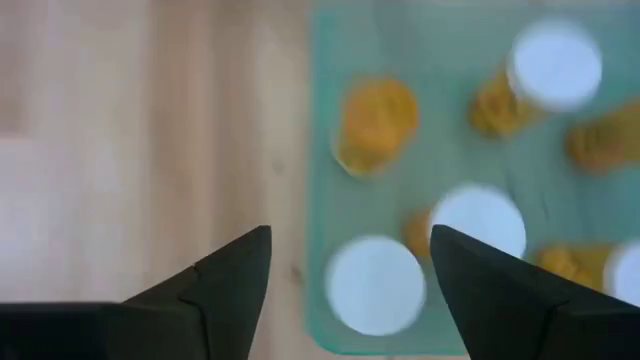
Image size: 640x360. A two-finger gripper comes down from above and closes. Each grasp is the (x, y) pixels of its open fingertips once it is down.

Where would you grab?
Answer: [[327, 328], [404, 231]]

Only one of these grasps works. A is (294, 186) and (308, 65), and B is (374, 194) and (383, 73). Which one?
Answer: B

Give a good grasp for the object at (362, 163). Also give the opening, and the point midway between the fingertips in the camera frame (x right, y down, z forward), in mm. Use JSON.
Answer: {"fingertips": [[323, 106], [414, 159]], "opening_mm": 61, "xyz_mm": [28, -28, 188]}

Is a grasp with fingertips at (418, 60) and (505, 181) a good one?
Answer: No

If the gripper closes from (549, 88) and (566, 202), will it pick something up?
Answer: No

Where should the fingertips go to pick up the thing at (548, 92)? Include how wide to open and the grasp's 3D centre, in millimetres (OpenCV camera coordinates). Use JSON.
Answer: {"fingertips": [[489, 44], [558, 133]], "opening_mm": 68, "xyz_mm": [124, -57, 197]}

